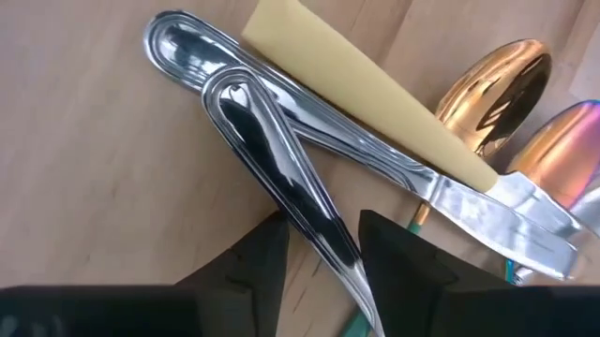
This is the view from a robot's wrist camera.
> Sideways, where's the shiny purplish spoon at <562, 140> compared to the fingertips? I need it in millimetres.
Maybe 75 mm right.
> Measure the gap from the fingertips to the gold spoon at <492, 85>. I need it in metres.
roughly 0.068 m
